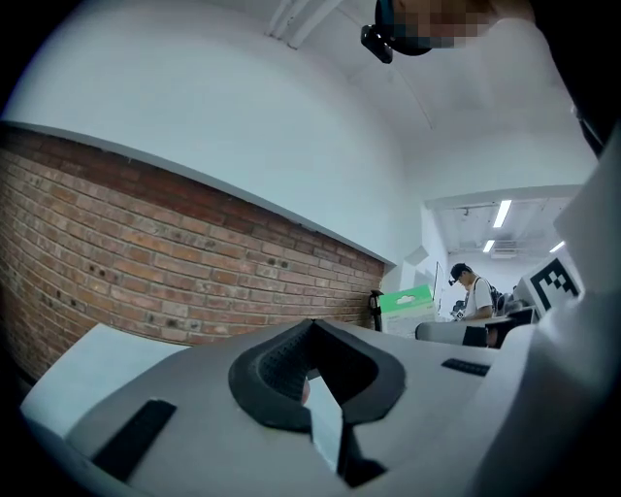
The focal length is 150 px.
Could you figure out which of the point at (410,257) and the point at (299,264) is farther away? Use a full sentence. -> Of the point at (410,257) and the point at (299,264), the one farther from the camera is the point at (410,257).
The point at (262,124): less than 310mm from camera? -> Nope.
Of the point at (201,310) and the point at (385,366), which sits deeper in the scene? Use a full sentence. -> From the camera's viewpoint, the farther of the point at (201,310) and the point at (385,366) is the point at (201,310).
how far the point at (325,262) from the point at (385,366)
A rough figure will do. Use a full sentence. -> A straight line from the point at (325,262) to the point at (385,366) would be 851mm long.
From the viewpoint of this shot, is the point at (325,262) under 2000mm away? -> Yep.
How far is the point at (342,293) from where the picture was taken? A rough figure will do. Use a full sentence. -> The distance from the camera to the point at (342,293) is 979mm.
